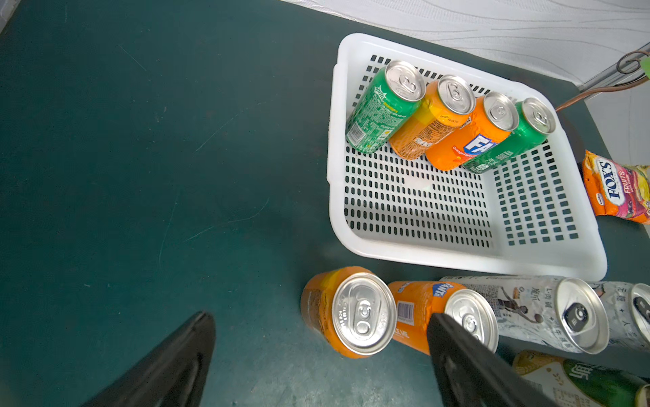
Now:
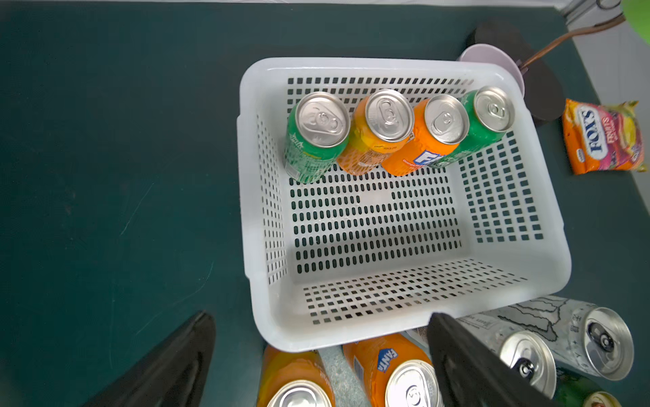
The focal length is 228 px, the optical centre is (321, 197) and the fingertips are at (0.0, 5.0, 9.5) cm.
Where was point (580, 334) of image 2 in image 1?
[626, 303]
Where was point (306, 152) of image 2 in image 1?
[387, 103]
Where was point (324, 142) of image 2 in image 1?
[405, 96]
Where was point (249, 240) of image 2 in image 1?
[334, 150]
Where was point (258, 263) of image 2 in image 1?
[339, 172]
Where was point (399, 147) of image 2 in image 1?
[459, 123]
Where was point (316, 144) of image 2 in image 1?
[399, 95]
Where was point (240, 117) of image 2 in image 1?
[337, 65]
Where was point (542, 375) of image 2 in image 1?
[596, 325]
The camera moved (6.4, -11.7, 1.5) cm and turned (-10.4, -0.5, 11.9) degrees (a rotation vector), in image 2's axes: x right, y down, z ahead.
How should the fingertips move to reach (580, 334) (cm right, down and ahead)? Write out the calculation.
In image 1: (626, 303)
Lens distortion: small
With the camera's turn undone = (626, 303) rotated by (10.4, 0.5, -11.9) degrees = (630, 196)
Shift in y = 196 − 334 = -138 px
Pixels from centre = 196 − 197 = -1 px
Depth = (focal length × move down − pixels from centre × move ahead) ÷ shift = (228 × (-11.7) − (-1) × 1.5) ÷ (-138) = (-2667.6 − (-1.5)) ÷ (-138) = -2666.1 ÷ (-138) = 19.3 cm
Right of the camera ≈ 22.1 cm
Down from the camera ≈ 10.9 cm
Offset = (right, down, depth) − fingertips = (22.1, 10.9, 19.3) − (0.0, 5.0, 9.5) = (22.1, 5.9, 9.8) cm
Between the fingers? no
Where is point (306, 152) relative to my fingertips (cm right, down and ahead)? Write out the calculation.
In image 1: (387, 103)
Lens distortion: small
With the camera's turn undone = (387, 103) rotated by (10.4, 0.5, -11.9) degrees = (369, 36)
Shift in y = 36 − 152 = -116 px
Pixels from centre = 36 − 197 = -161 px
Depth = (focal length × move down − pixels from centre × move ahead) ÷ shift = (228 × (-11.7) − (-161) × 1.5) ÷ (-116) = (-2667.6 − (-241.5)) ÷ (-116) = -2426.1 ÷ (-116) = 20.9 cm
Right of the camera ≈ -1.3 cm
Down from the camera ≈ -3.8 cm
Offset = (right, down, depth) − fingertips = (-1.3, -3.8, 20.9) − (0.0, 5.0, 9.5) = (-1.3, -8.8, 11.4) cm
Between the fingers? no
